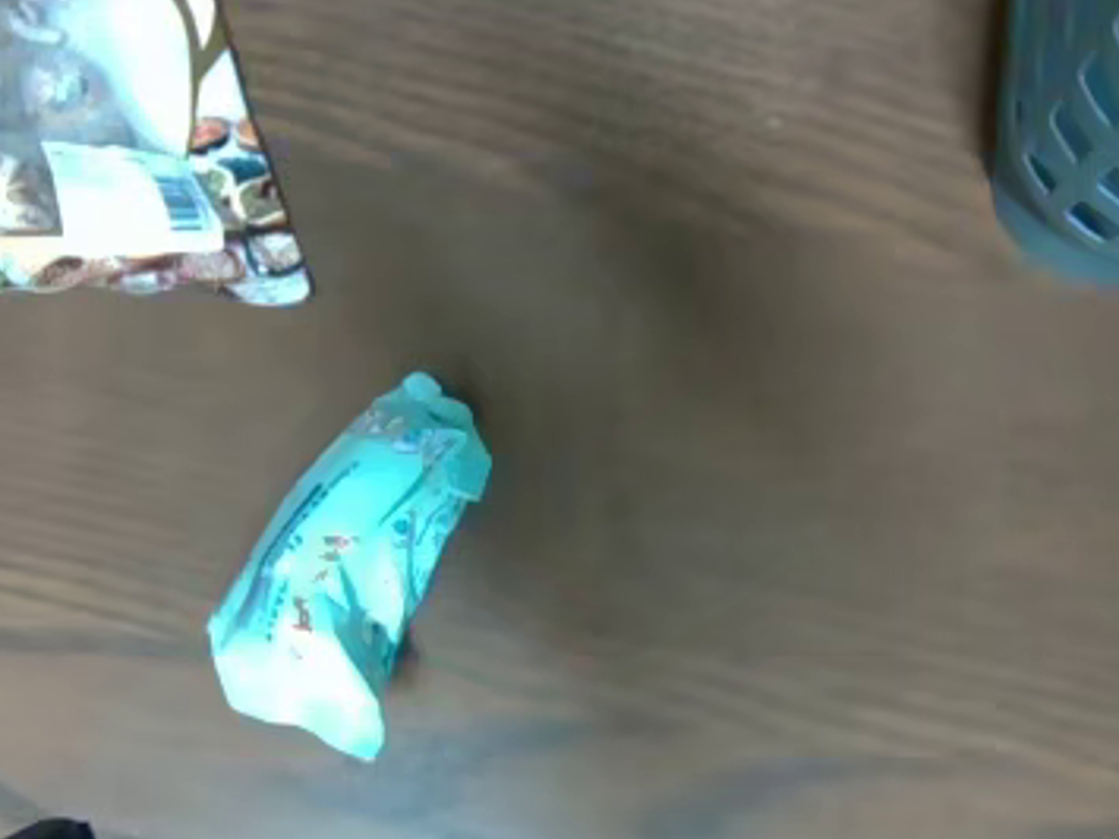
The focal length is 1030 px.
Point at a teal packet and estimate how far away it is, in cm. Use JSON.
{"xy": [323, 600], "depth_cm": 29.1}
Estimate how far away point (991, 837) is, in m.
0.35
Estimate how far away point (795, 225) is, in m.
0.39
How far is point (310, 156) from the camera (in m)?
0.37
